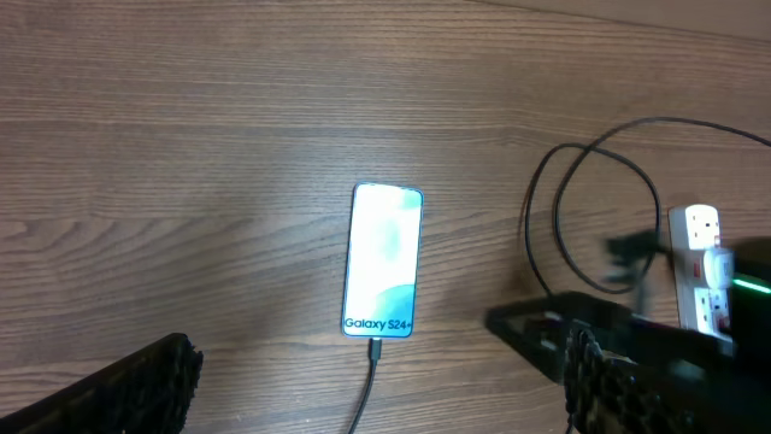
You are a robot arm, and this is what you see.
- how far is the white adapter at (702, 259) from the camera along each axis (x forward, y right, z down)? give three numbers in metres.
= [0.482, 0.394, 0.053]
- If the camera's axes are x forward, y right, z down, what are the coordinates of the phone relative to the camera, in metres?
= [0.416, 0.001, -0.003]
